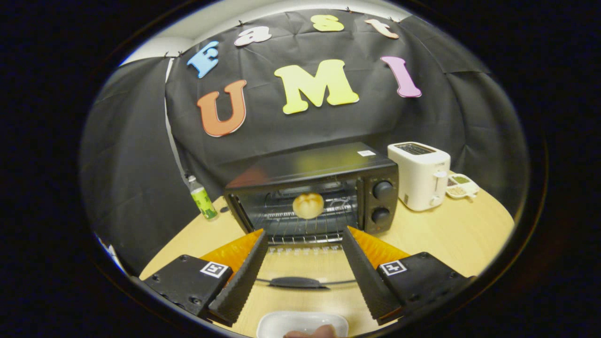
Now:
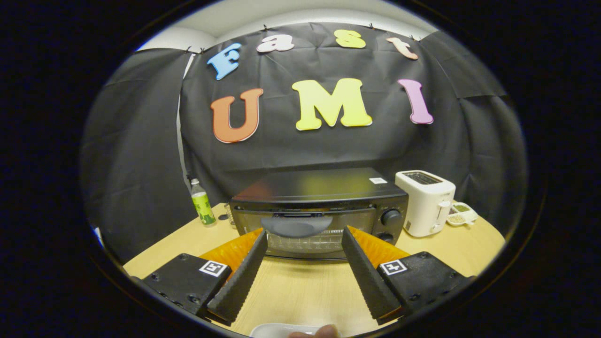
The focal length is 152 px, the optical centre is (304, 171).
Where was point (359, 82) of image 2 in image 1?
[342, 62]
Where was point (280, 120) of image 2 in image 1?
[266, 107]
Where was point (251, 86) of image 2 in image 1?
[234, 79]
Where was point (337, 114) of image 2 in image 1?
[323, 94]
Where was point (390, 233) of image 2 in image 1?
[386, 207]
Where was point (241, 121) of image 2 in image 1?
[228, 113]
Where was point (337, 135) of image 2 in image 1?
[325, 115]
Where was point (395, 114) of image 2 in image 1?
[381, 89]
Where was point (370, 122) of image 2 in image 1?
[357, 99]
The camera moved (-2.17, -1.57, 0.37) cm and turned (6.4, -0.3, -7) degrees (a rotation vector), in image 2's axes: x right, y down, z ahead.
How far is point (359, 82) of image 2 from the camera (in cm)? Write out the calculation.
Match in image 1: (342, 62)
Lens distortion: too large to triangulate
Depth ≈ 59.0 cm
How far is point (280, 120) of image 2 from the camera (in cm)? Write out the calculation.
Match in image 1: (266, 107)
Lens distortion: too large to triangulate
Depth ≈ 63.6 cm
